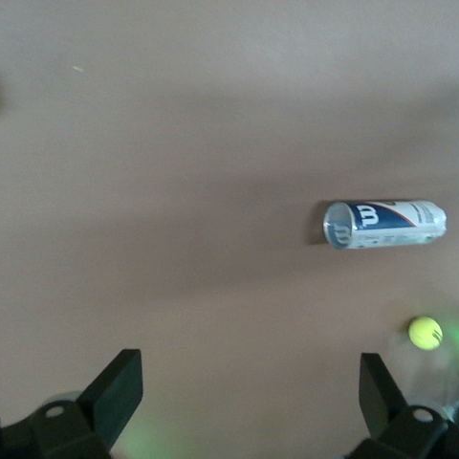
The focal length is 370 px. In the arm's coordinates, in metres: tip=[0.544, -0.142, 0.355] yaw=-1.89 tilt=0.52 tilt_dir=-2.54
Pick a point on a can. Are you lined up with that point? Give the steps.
Can: at (365, 224)
Spot straight below the gripper: (146, 185)
Offset right in the image ≈ 0.301 m
Offset up in the image ≈ -0.086 m
Image right, in the arm's axes = (cos(yaw), sin(yaw)) = (cos(-1.89), sin(-1.89)) = (-0.314, -0.949)
Image up, in the arm's axes = (-sin(yaw), cos(yaw)) = (0.949, -0.314)
Move = offset right × image right + offset up × image up = 0.301 × (-0.314, -0.949) + (-0.086) × (0.949, -0.314) = (-0.176, -0.259) m
Goal = tip + move = (0.544, -0.142) + (-0.176, -0.259) = (0.368, -0.401) m
Distance to move = √((-0.176)² + (-0.259)²) = 0.313 m
Lined up (within 0.02 m)? 0.313 ≥ 0.02, so no
